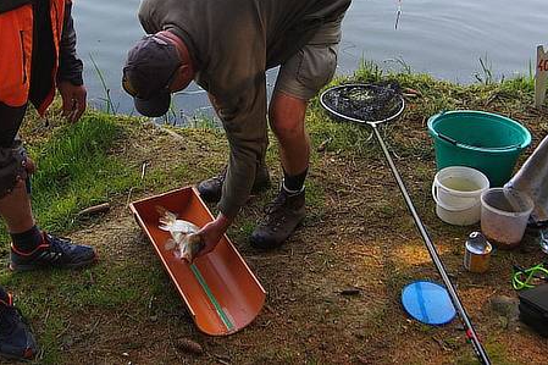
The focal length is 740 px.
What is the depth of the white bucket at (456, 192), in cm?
302.0
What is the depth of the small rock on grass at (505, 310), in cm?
253.7
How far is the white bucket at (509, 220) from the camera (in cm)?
285.9
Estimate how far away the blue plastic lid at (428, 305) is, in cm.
257.2
